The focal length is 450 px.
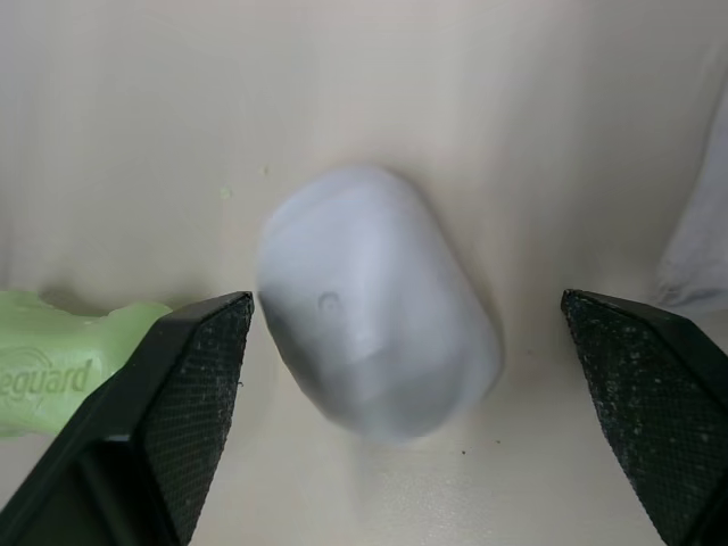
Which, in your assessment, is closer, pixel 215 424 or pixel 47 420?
pixel 215 424

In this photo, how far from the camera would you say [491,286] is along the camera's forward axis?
0.331 feet

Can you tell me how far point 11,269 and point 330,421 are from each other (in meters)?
0.142

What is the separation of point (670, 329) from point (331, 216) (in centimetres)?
6.6

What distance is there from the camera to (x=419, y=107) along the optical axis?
111 mm

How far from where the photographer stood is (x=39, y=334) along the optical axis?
123 mm

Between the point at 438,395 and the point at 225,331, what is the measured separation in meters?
0.045

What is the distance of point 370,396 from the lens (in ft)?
0.304

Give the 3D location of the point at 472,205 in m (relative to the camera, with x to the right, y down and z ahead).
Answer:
(0.025, -0.016, 0.105)

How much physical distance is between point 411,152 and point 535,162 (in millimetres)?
29

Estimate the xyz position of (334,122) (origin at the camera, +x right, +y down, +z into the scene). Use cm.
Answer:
(-0.8, -4.1, 11.8)

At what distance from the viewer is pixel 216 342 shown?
7.9 centimetres

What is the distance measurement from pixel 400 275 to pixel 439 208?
0.024 meters

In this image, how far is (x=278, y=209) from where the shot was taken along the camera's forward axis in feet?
0.373

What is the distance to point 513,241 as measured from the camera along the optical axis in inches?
3.99

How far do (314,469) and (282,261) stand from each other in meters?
0.050

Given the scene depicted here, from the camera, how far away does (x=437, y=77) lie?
111mm

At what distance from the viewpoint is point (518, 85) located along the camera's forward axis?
0.343ft

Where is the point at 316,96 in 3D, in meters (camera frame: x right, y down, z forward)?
(-0.014, -0.049, 0.123)

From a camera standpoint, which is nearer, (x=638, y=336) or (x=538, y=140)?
(x=638, y=336)
